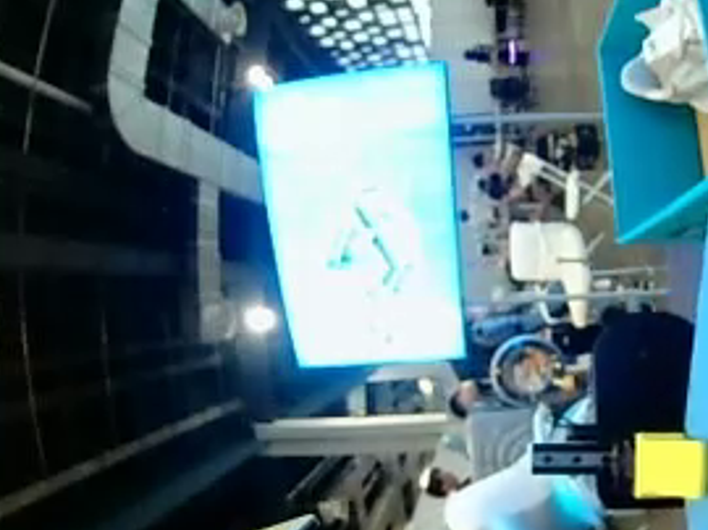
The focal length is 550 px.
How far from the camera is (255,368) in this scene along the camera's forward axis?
23.335ft

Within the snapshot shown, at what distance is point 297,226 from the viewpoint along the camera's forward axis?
74.32 inches

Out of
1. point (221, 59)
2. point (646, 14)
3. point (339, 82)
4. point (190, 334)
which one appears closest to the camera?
point (646, 14)

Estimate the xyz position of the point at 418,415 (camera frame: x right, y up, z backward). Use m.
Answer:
(0.711, -1.741, -6.216)

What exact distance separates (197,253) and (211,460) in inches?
93.59

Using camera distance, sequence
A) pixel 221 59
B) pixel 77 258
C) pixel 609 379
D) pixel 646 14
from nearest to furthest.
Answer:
1. pixel 609 379
2. pixel 646 14
3. pixel 77 258
4. pixel 221 59

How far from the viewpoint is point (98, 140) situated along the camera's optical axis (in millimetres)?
5008

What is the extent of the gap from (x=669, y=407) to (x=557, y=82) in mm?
6195

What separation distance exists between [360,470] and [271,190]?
5827mm

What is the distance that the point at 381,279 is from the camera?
1.89m

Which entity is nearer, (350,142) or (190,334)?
(350,142)

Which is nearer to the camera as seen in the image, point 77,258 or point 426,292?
point 426,292

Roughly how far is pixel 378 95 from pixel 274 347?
5.76m

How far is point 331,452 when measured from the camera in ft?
21.33

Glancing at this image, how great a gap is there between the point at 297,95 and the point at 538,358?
7.274ft

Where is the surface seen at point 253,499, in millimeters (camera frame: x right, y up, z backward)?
(-1440, -2895, -6590)

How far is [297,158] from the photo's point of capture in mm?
1806

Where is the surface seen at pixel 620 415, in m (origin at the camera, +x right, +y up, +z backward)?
(0.141, -0.081, -0.264)

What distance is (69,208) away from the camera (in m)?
4.70

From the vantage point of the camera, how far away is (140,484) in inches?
201.22

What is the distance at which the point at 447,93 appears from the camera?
1635 millimetres

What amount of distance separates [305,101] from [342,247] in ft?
1.66

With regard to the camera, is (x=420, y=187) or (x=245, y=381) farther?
(x=245, y=381)
